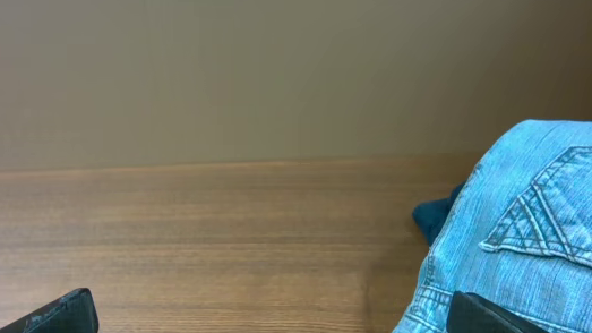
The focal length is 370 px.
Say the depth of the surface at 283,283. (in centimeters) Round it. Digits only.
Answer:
36
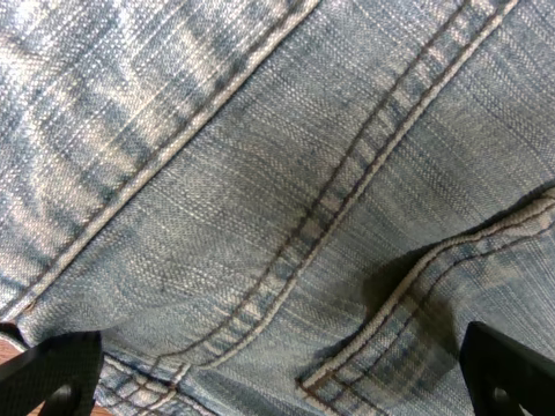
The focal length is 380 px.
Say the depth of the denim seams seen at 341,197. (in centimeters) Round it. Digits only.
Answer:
9
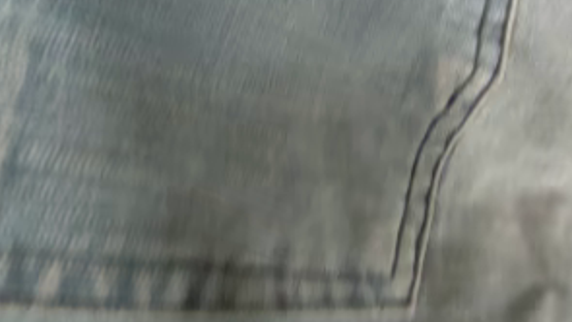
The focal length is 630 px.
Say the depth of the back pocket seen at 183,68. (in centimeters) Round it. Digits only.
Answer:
14
